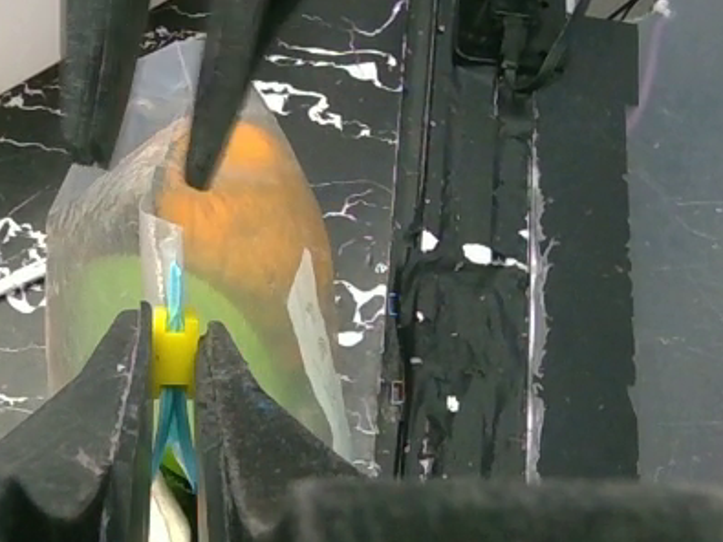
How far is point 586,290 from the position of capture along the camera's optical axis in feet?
1.574

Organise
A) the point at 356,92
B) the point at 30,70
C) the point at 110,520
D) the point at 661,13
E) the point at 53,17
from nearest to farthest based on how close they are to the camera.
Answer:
the point at 110,520, the point at 53,17, the point at 30,70, the point at 356,92, the point at 661,13

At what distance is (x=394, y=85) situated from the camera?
514 mm

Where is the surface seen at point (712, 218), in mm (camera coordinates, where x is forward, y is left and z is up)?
(511, -198, 31)

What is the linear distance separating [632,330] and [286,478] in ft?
1.389

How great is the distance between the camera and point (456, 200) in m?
0.493

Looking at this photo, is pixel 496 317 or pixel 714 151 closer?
pixel 496 317

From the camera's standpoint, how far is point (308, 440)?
0.093 metres

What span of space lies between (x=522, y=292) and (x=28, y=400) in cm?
28.2

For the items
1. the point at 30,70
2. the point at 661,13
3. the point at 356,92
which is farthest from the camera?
the point at 661,13

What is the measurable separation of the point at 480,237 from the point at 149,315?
0.365 metres

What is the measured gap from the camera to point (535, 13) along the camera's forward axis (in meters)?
0.539

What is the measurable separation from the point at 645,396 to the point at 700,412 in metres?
0.028

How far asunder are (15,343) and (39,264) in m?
0.047

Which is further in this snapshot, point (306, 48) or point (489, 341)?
point (306, 48)

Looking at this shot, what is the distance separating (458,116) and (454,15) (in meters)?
0.076

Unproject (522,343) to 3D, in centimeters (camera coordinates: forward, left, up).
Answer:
(46.5, -8.4, -3.9)

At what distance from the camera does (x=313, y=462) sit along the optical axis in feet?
0.283

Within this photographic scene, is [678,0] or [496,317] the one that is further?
[678,0]

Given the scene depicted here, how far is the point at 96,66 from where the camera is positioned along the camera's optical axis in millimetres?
133

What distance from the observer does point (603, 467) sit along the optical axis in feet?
1.457

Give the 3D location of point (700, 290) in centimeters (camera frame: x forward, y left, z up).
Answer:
(49.3, -18.4, -1.0)

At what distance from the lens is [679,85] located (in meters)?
0.544
